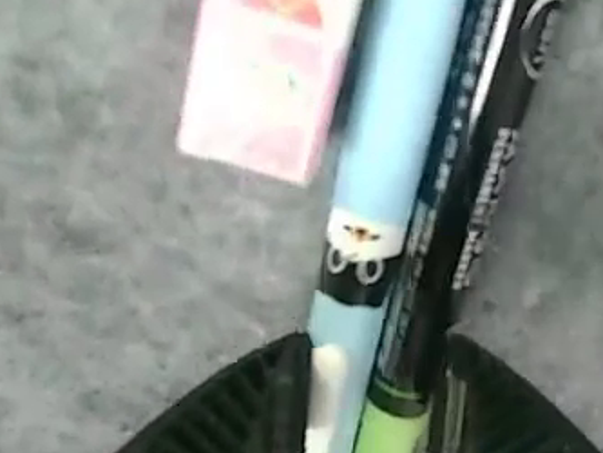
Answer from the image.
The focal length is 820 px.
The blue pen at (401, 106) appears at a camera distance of 97 mm.
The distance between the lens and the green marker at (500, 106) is 96 mm.
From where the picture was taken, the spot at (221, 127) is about 94 mm away.
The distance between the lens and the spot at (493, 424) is 104 mm.
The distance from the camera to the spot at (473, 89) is 96 mm.
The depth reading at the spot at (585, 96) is 103 mm.
